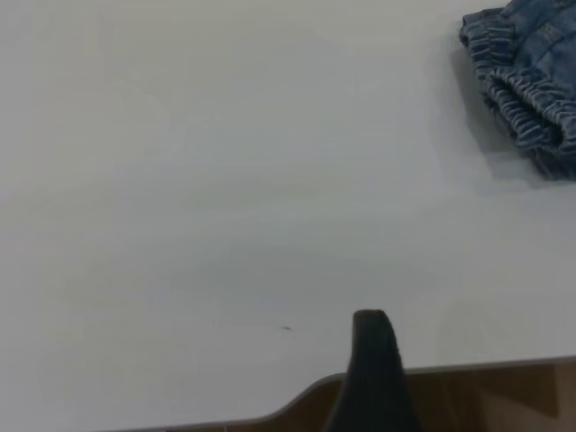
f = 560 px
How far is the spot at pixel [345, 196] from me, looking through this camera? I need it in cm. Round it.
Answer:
That's 46 centimetres.
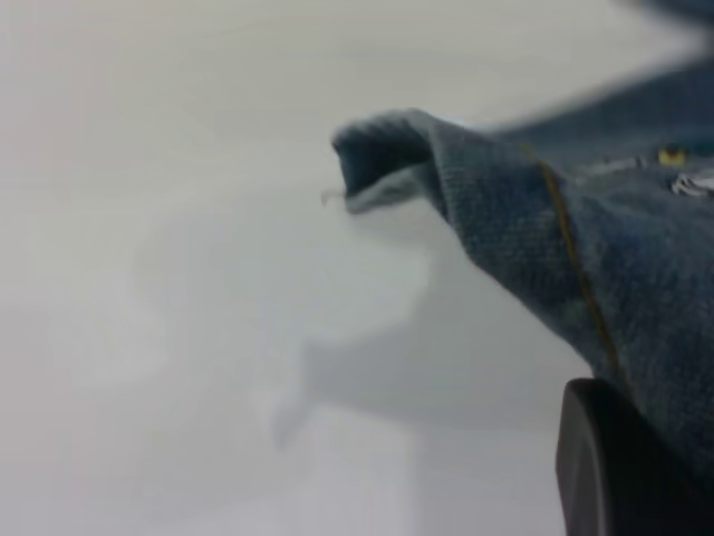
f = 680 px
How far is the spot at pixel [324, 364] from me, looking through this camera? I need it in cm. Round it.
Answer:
That's 32 centimetres.
